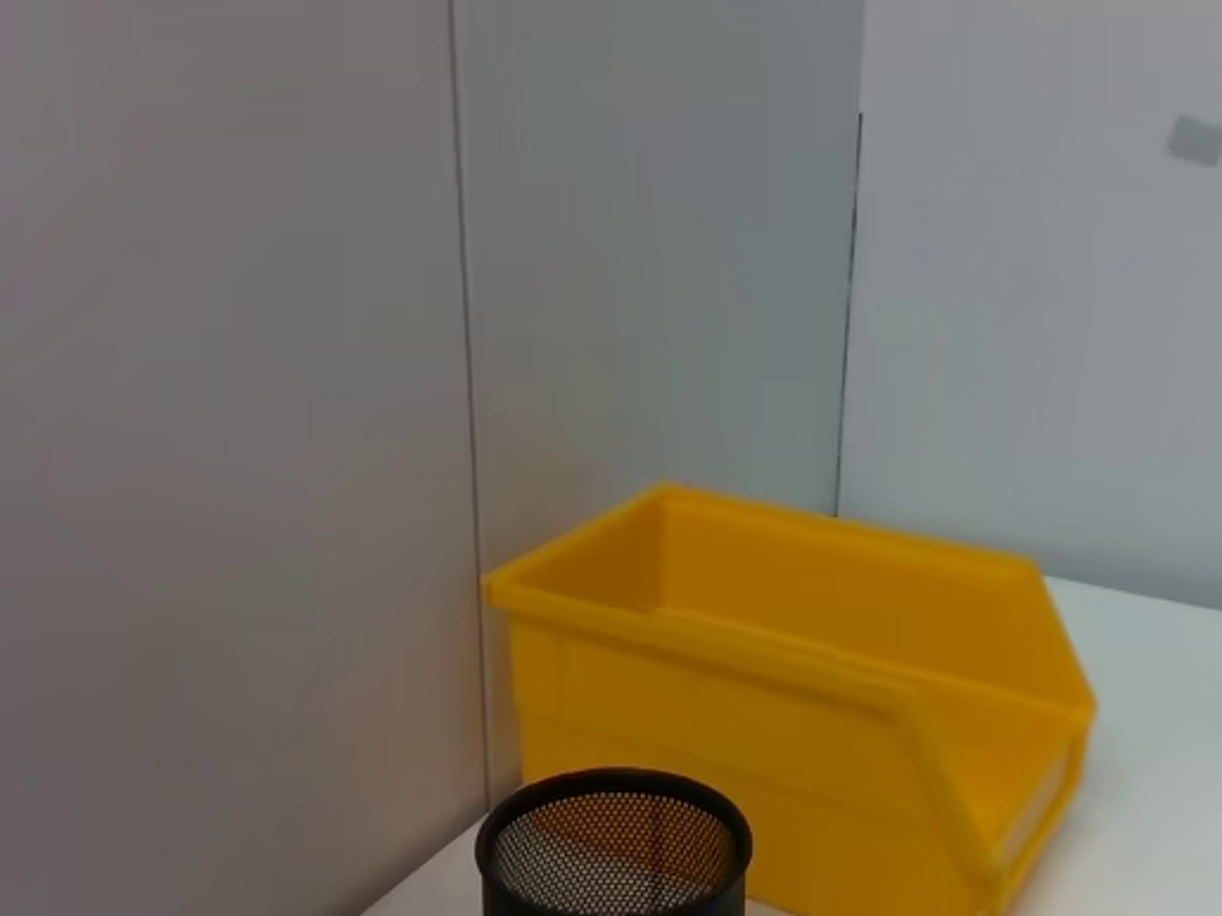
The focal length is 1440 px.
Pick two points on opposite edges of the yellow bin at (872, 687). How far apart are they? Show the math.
Physical size ~ 24.2 cm
Edges: (512, 656), (1081, 775)
Apparent size = sqrt((1081 - 512)**2 + (775 - 656)**2) = 581 px
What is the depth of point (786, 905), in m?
0.57
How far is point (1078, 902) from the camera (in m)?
0.59
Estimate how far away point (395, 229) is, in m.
0.52
